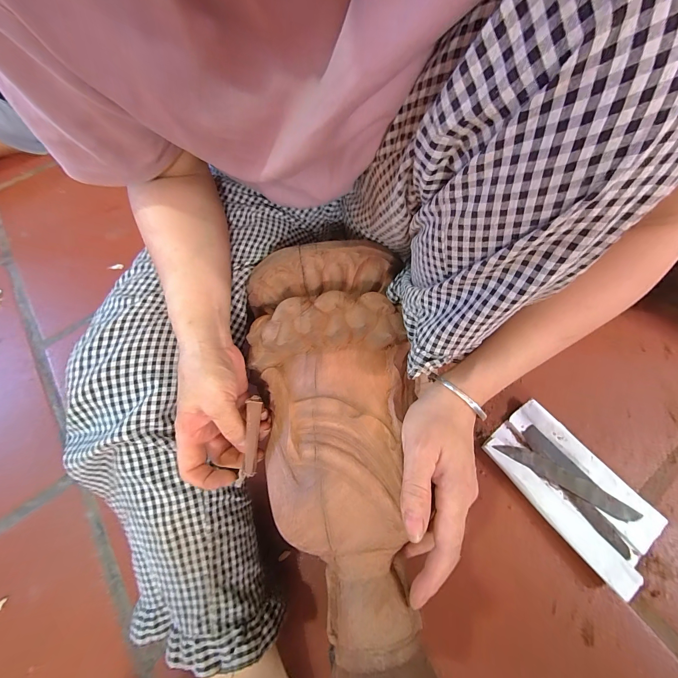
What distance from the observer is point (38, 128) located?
21.5cm

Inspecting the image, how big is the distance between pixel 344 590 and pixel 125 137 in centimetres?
37.5

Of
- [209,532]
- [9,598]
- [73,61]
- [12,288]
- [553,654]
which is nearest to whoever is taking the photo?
[73,61]

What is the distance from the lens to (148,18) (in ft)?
0.49

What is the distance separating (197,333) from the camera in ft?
0.88

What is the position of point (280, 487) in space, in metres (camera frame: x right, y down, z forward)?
(-0.048, 0.122, 0.241)

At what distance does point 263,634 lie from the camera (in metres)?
0.29

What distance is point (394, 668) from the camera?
7.26 inches

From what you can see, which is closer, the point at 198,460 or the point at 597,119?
the point at 597,119

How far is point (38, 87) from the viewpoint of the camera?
185 millimetres

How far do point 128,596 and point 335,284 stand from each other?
474 mm

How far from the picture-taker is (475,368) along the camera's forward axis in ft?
0.80

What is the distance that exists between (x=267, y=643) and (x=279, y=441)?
20.8 centimetres

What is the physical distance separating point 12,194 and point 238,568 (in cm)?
96.8

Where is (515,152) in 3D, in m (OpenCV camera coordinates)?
(0.075, -0.080, 0.125)

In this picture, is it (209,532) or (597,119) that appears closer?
(597,119)

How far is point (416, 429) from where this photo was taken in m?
0.23

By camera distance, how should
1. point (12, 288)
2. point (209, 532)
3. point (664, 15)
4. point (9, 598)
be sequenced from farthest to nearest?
1. point (12, 288)
2. point (9, 598)
3. point (209, 532)
4. point (664, 15)

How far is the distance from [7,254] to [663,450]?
1227 mm

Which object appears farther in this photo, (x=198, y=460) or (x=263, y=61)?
(x=198, y=460)

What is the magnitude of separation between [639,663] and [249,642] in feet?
1.43

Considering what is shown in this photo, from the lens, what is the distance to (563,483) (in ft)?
1.32

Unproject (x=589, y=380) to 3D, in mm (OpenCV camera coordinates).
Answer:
(392, 65, 458)
